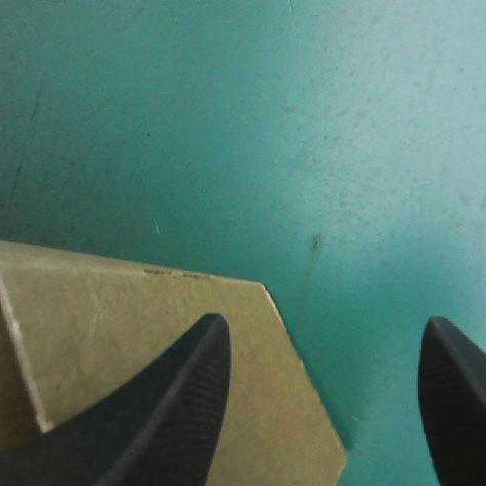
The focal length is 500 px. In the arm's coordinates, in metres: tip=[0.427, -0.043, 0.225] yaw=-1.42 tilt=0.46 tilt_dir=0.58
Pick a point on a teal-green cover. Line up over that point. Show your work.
Teal-green cover: at (451, 152)
Going straight down, the gripper lands at: (374, 294)
Offset right in the image ≈ 0.039 m
Offset up in the image ≈ 0.076 m
Image right, in the arm's axes = (cos(yaw), sin(yaw)) = (cos(-1.42), sin(-1.42)) = (0.150, -0.989)
Image up, in the arm's axes = (-sin(yaw), cos(yaw)) = (0.989, 0.150)
Move = offset right · image right + offset up · image up = 0.039 · (0.150, -0.989) + 0.076 · (0.989, 0.150) = (0.081, -0.027) m
Target = tip + move = (0.427, -0.043) + (0.081, -0.027) = (0.508, -0.070) m
Length of the move = √(0.081² + (-0.027)²) = 0.085 m
Lined up already (within 0.02 m)? 0.085 ≥ 0.02, so no
